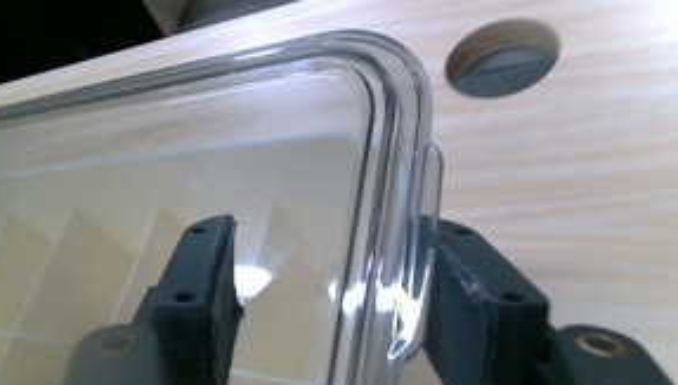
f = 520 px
500 millimeters — is the spot at pixel (10, 180) closer than that to the camera? Answer: yes
Range to the spot at pixel (173, 298) (mm)? Answer: 71 millimeters
In terms of depth, which comes first from the camera: the spot at pixel (175, 364) or the spot at pixel (22, 22)? Answer: the spot at pixel (175, 364)
